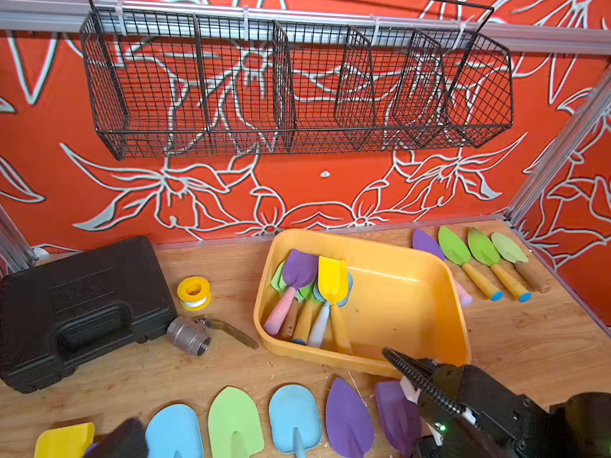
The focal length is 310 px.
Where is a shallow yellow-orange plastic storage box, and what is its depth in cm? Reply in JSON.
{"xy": [401, 311], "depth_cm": 60.9}
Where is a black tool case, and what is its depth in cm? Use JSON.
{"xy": [85, 304], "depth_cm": 48.1}
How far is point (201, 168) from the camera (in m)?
0.588
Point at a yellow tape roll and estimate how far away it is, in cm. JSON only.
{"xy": [194, 288], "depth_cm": 58.2}
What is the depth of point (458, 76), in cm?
55.9
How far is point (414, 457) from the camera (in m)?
0.364
